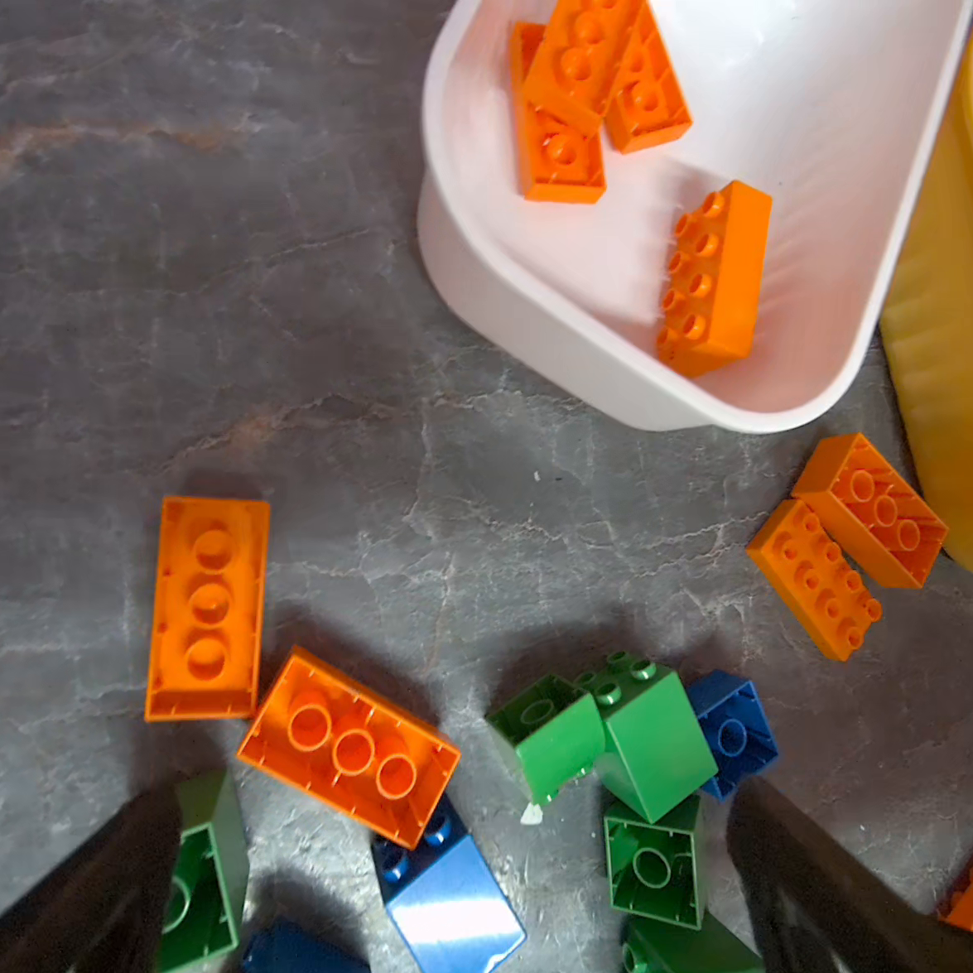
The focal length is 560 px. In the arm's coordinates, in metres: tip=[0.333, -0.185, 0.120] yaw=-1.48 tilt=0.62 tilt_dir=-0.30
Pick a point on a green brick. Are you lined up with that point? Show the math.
Green brick: at (546, 726)
Spot straight below the gripper: (373, 690)
Gap right in the image ≈ 0.055 m
Gap up in the image ≈ -0.013 m
Image right, in the arm's axes = (cos(yaw), sin(yaw)) = (cos(-1.48), sin(-1.48)) = (0.091, -0.996)
Image up, in the arm's axes = (-sin(yaw), cos(yaw)) = (0.996, 0.091)
Move = gap right * image right + gap up * image up = 0.055 * (0.091, -0.996) + (-0.013) * (0.996, 0.091) = (-0.008, -0.056) m
New position = tip + move = (0.333, -0.185) + (-0.008, -0.056) = (0.325, -0.241) m
Distance to move = sqrt((-0.008)^2 + (-0.056)^2) = 0.057 m
Lined up (within 0.02 m)? 0.057 >= 0.02, so no
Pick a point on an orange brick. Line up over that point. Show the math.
Orange brick: at (330, 736)
Spot straight below the gripper: (373, 690)
Gap right in the image ≈ -0.014 m
Gap up in the image ≈ -0.014 m
Image right, in the arm's axes = (cos(yaw), sin(yaw)) = (cos(-1.48), sin(-1.48)) = (0.091, -0.996)
Image up, in the arm's axes = (-sin(yaw), cos(yaw)) = (0.996, 0.091)
Move = gap right * image right + gap up * image up = -0.014 * (0.091, -0.996) + (-0.014) * (0.996, 0.091) = (-0.015, 0.013) m
New position = tip + move = (0.333, -0.185) + (-0.015, 0.013) = (0.318, -0.172) m
Distance to move = sqrt((-0.015)^2 + 0.013^2) = 0.01985 m
Lined up before moving (within 0.02 m)? 0.01985 < 0.02, so yes
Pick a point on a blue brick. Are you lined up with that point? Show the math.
Blue brick: at (722, 698)
Spot straight below the gripper: (373, 690)
Gap right in the image ≈ 0.132 m
Gap up in the image ≈ -0.011 m
Image right, in the arm's axes = (cos(yaw), sin(yaw)) = (cos(-1.48), sin(-1.48)) = (0.091, -0.996)
Image up, in the arm's axes = (-sin(yaw), cos(yaw)) = (0.996, 0.091)
Move = gap right * image right + gap up * image up = 0.132 * (0.091, -0.996) + (-0.011) * (0.996, 0.091) = (0.001, -0.132) m
New position = tip + move = (0.333, -0.185) + (0.001, -0.132) = (0.334, -0.317) m
Distance to move = sqrt(0.001^2 + (-0.132)^2) = 0.132 m
Lined up (within 0.02 m)? 0.132 >= 0.02, so no
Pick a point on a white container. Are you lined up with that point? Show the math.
White container: at (816, 84)
Spot straight below the gripper: (373, 690)
Gap right in the image ≈ 0.205 m
Gap up in the image ≈ 0.244 m
Image right, in the arm's axes = (cos(yaw), sin(yaw)) = (cos(-1.48), sin(-1.48)) = (0.091, -0.996)
Image up, in the arm's axes = (-sin(yaw), cos(yaw)) = (0.996, 0.091)
Move = gap right * image right + gap up * image up = 0.205 * (0.091, -0.996) + 0.244 * (0.996, 0.091) = (0.262, -0.182) m
New position = tip + move = (0.333, -0.185) + (0.262, -0.182) = (0.595, -0.367) m
Distance to move = sqrt(0.262^2 + (-0.182)^2) = 0.319 m
Lined up (within 0.02 m)? 0.319 >= 0.02, so no
